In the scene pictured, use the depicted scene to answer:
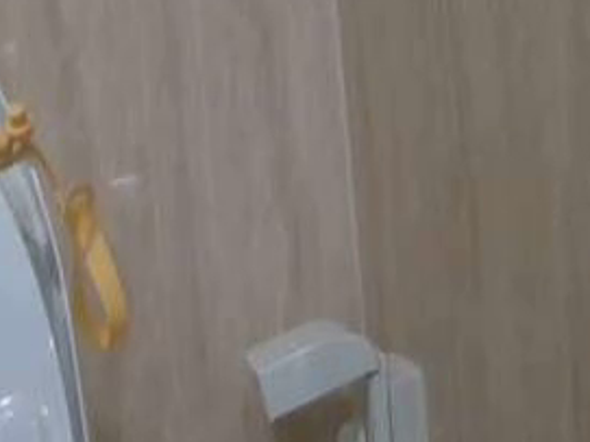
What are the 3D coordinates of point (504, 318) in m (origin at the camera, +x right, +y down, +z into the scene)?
(0.144, 0.052, 0.500)

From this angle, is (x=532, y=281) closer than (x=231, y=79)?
Yes

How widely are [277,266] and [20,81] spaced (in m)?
0.284

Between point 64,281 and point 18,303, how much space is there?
26 millimetres

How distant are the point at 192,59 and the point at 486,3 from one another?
31.0 cm

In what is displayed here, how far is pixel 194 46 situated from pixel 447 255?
29.8 centimetres

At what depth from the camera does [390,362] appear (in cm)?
60.7

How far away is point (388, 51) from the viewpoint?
68.0cm

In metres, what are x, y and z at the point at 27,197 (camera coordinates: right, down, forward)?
(-0.151, -0.010, 0.390)

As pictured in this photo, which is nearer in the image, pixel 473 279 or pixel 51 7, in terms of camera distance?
pixel 473 279

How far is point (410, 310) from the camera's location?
0.656 meters

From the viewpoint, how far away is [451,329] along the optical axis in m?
0.580

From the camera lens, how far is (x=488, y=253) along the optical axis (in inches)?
20.33

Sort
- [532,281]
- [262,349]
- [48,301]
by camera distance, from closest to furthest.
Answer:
[48,301], [532,281], [262,349]

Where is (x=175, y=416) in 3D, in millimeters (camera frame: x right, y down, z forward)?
(-116, 141, 665)

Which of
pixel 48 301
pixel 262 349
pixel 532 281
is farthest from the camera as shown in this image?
pixel 262 349

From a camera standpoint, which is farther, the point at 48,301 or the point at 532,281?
the point at 532,281

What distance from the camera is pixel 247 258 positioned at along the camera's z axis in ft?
2.279

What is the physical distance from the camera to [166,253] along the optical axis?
68.1 cm

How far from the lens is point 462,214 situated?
21.68 inches

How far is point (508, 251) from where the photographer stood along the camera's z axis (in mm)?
490

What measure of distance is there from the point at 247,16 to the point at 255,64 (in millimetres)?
38

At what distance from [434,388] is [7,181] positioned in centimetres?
37.6
